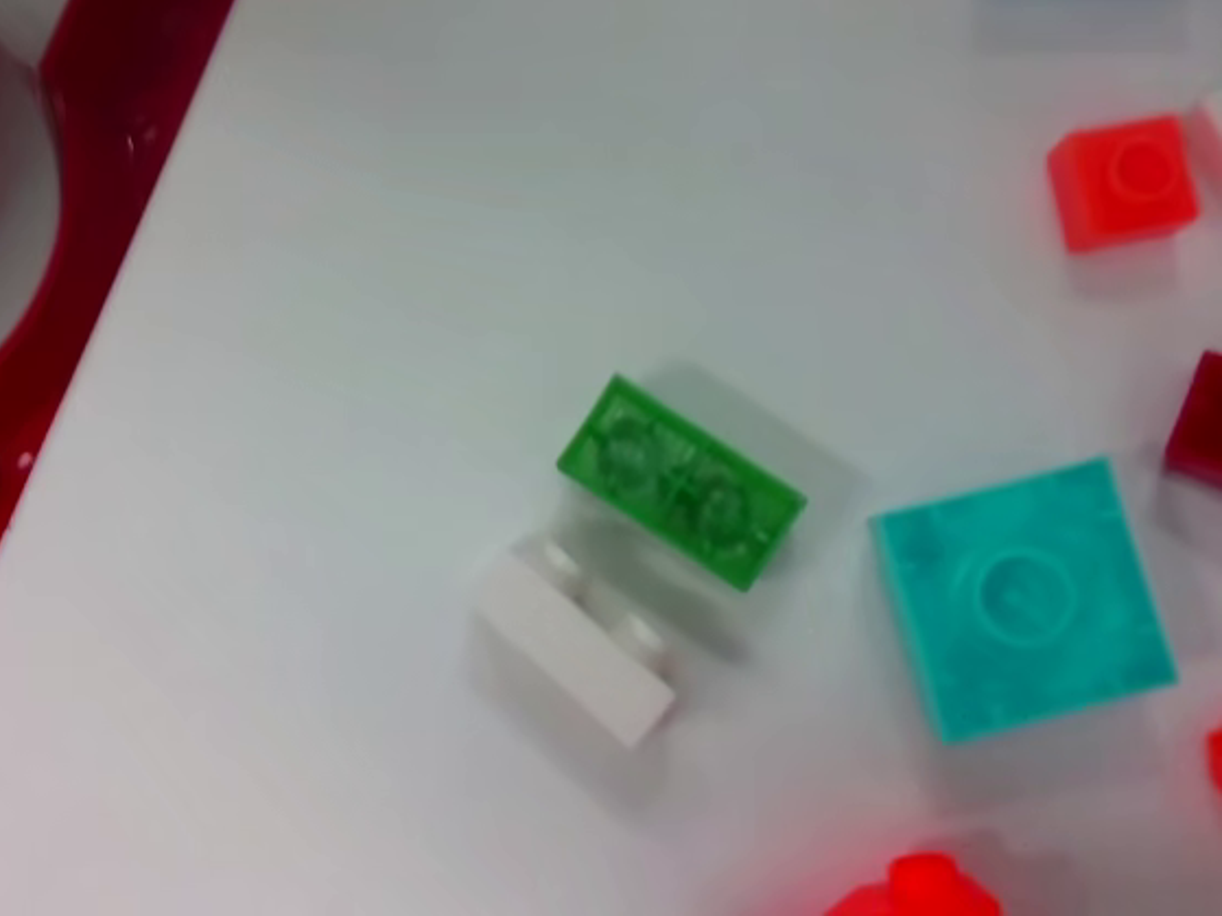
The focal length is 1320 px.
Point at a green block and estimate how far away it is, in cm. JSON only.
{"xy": [637, 455], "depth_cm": 18.3}
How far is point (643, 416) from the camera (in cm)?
18.3
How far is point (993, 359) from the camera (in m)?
0.190
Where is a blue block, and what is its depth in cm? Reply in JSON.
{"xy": [1019, 589], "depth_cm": 17.7}
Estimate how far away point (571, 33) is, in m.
0.200
